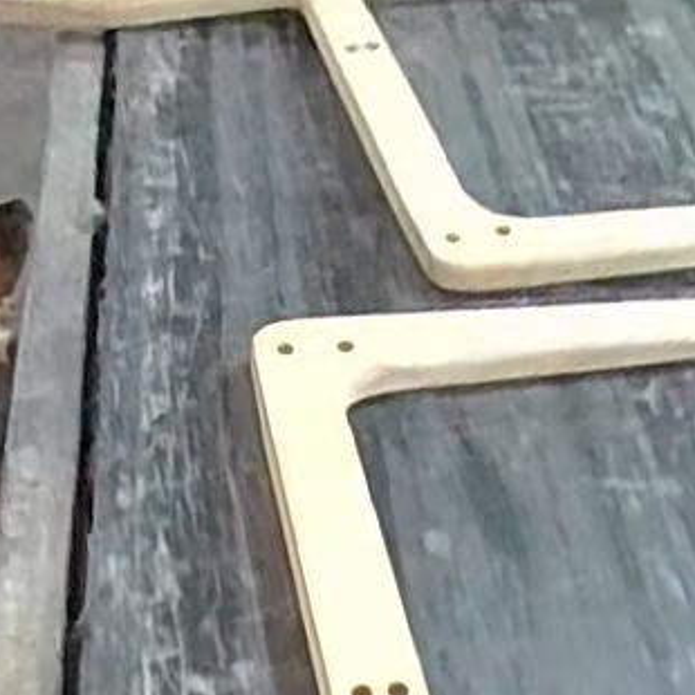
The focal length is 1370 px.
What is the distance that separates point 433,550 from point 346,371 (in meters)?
0.144

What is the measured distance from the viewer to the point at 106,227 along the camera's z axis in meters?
1.027

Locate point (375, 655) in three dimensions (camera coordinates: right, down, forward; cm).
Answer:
(1.4, 16.1, 72.0)

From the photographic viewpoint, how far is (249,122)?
1.186m

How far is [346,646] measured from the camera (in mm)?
732

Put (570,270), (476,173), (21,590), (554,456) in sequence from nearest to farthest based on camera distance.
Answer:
(21,590)
(554,456)
(570,270)
(476,173)

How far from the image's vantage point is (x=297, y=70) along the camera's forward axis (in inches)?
50.40

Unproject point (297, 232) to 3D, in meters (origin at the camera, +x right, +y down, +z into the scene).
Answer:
(-0.040, -0.091, 1.084)

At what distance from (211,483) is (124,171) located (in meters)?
0.346

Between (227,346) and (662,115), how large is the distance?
0.481m

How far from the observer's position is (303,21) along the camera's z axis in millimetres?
1308

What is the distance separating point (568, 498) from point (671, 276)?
249 mm

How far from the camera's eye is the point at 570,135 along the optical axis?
1220mm

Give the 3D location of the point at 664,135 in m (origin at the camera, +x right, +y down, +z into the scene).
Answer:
(0.268, -0.180, 1.182)

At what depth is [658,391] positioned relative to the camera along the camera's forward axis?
0.959m

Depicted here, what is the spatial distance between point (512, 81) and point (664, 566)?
582mm

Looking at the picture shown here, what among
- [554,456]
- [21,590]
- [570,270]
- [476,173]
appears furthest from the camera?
[476,173]

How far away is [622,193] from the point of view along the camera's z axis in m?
1.129

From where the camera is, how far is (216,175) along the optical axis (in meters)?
1.109

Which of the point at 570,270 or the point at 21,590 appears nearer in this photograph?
the point at 21,590

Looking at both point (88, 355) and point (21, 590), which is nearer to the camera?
point (21, 590)

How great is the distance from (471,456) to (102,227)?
340mm
